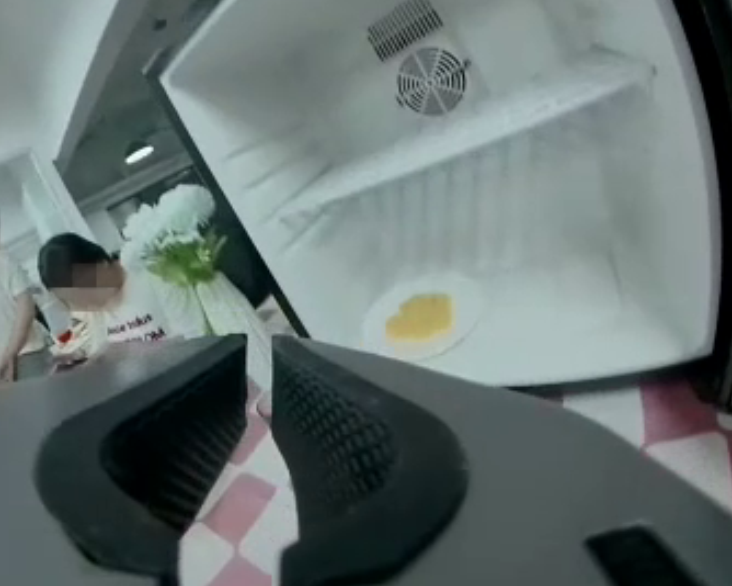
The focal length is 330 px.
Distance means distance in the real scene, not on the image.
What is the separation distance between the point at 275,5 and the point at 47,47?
9.184 feet

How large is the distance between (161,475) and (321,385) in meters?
0.046

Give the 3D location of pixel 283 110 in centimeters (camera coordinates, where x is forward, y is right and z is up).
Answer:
(37.6, -9.7, 23.3)

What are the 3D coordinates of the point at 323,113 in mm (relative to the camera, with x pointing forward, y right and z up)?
(418, -49, 248)

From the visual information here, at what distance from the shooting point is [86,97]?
1.507m

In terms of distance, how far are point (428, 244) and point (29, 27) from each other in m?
3.272

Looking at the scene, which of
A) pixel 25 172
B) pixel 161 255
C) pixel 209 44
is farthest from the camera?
pixel 25 172

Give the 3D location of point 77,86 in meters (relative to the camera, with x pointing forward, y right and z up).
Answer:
(1.352, -1.903, 1.297)

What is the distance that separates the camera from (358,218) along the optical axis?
19.45 inches

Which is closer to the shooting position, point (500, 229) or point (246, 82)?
point (246, 82)

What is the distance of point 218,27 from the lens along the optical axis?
0.635 feet

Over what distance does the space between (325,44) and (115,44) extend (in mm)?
1933

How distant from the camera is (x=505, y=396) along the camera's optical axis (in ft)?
0.283

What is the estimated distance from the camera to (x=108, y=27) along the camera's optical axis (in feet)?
3.249

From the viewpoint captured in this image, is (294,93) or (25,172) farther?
(25,172)

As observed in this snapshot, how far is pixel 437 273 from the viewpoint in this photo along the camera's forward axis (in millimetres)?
491

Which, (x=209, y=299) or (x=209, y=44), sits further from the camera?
(x=209, y=299)

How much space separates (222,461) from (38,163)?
3.658 metres

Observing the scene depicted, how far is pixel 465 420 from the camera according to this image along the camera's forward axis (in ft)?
0.253

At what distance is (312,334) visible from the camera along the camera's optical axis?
397 millimetres

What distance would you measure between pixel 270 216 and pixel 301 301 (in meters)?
0.105

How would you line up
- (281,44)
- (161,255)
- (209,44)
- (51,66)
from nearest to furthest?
(209,44) < (281,44) < (161,255) < (51,66)

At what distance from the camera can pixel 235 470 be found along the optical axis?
44.1cm
